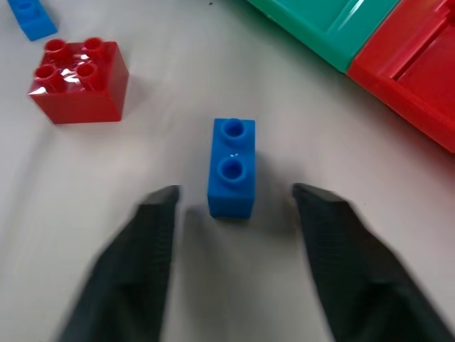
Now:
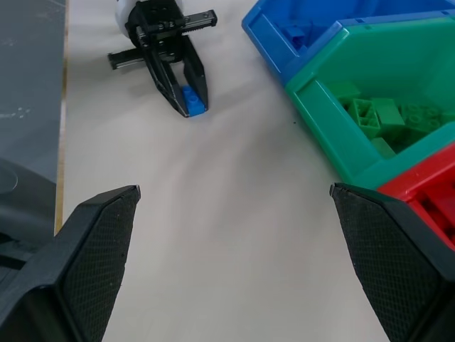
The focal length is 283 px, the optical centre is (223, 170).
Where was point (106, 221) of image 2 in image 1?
on the gripper
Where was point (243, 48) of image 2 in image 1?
out of view
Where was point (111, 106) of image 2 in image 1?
out of view
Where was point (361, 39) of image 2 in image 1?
out of view
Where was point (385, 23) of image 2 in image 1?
out of view
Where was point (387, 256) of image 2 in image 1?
on the gripper
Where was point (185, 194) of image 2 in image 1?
[69, 160]
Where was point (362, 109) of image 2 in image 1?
out of view
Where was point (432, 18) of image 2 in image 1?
out of view
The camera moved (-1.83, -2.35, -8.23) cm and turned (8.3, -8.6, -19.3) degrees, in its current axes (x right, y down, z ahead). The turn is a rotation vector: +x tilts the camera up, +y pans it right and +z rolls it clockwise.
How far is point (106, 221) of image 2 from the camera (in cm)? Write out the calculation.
Same point in image 1: it moves with the camera, so can't triangulate
Depth: about 7.4 cm
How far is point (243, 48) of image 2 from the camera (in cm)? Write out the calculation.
Same point in image 1: out of view, so can't triangulate
Depth: about 35.2 cm
